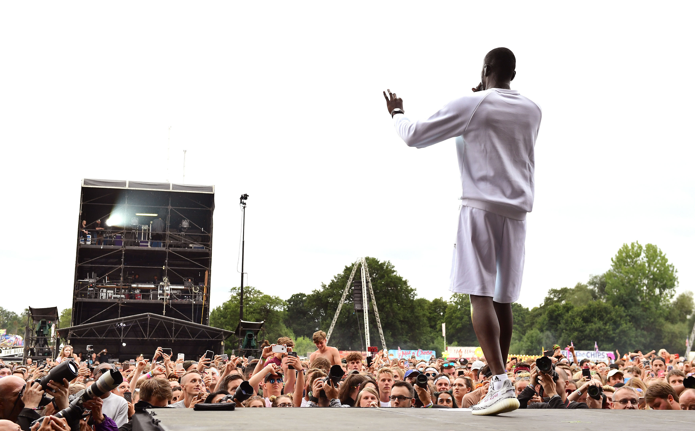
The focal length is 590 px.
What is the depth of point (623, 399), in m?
5.184
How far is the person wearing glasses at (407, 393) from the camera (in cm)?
499.2
